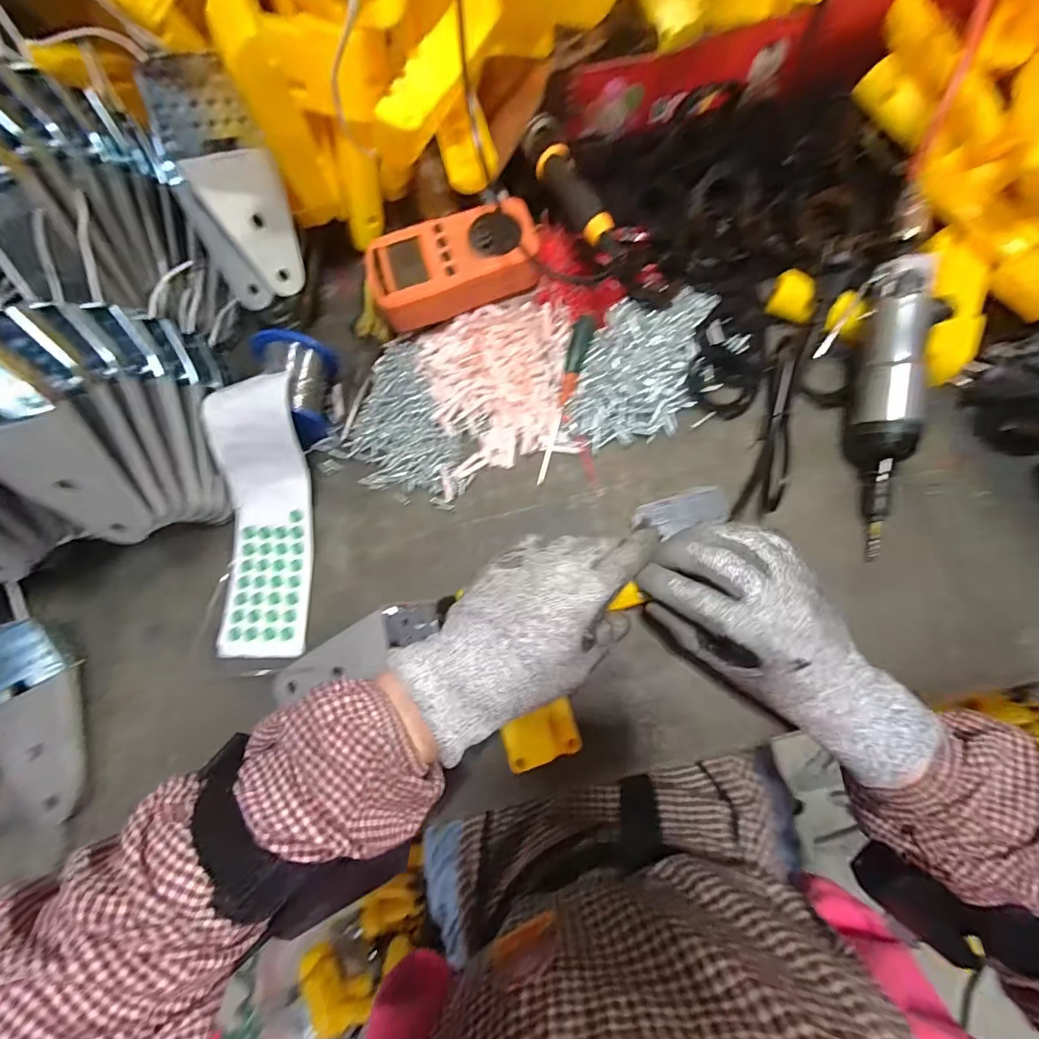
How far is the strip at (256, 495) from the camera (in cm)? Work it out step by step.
Edges: (255, 376), (271, 660)
True span across the view ≈ 21.5 cm
Span in pixels = √((271 − 255)² + (660 − 376)²) = 284 px
Focal length ≈ 450 px
Depth = focal length × true span ÷ span in pixels = 450 × 21.5 ÷ 284 = 34.1 cm
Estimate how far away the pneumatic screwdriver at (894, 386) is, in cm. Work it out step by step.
Edges: (920, 253), (866, 559)
True span across the view ≈ 22.3 cm
Span in pixels = √((920 − 866)² + (559 − 253)²) = 311 px
Depth = focal length × true span ÷ span in pixels = 450 × 22.3 ÷ 311 = 32.3 cm
